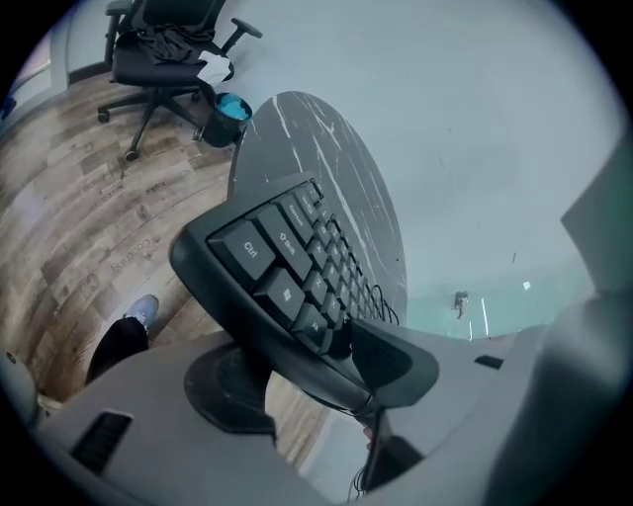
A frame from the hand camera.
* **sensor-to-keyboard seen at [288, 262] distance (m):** 0.07
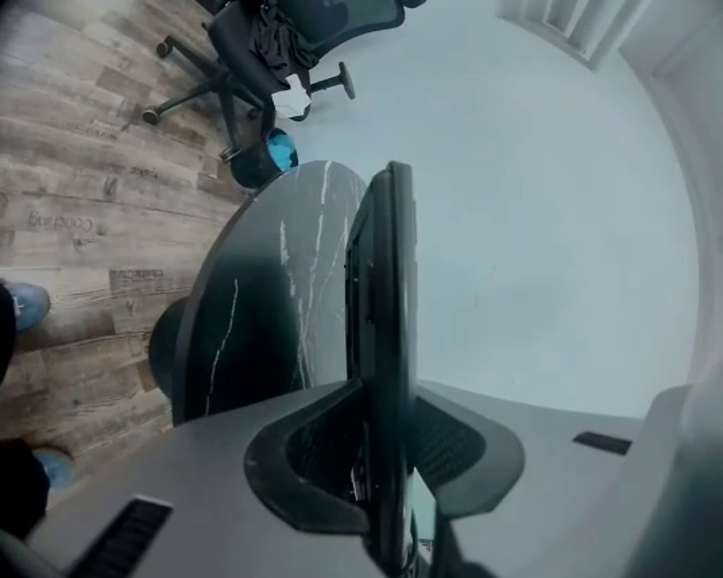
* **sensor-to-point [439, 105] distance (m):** 0.67
